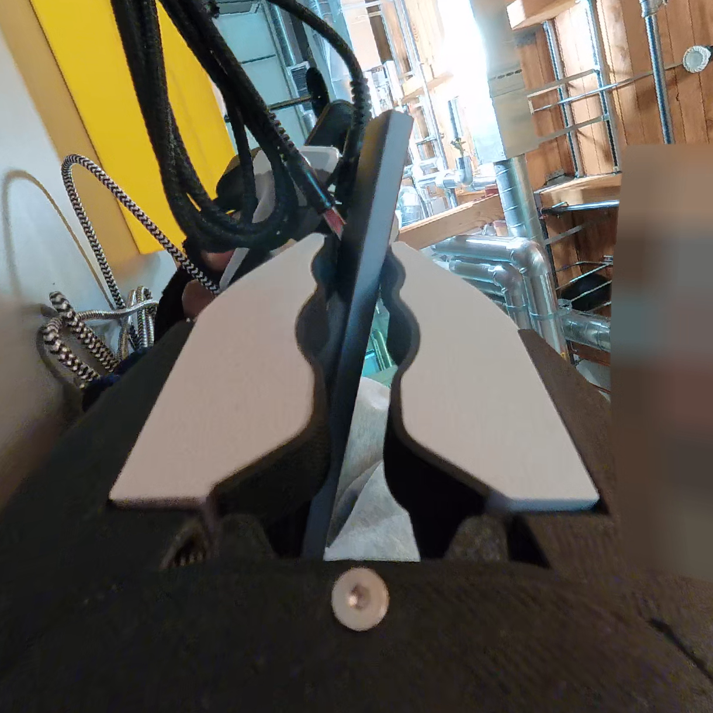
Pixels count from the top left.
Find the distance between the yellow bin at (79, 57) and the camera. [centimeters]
approx. 32.9 cm
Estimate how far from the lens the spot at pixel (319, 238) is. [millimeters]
approx. 119 mm
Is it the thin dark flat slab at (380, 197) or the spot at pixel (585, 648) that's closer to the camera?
the spot at pixel (585, 648)
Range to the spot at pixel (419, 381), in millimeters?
approx. 83 mm
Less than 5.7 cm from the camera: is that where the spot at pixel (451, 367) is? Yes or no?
no
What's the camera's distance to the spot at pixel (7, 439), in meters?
approx. 0.108 m
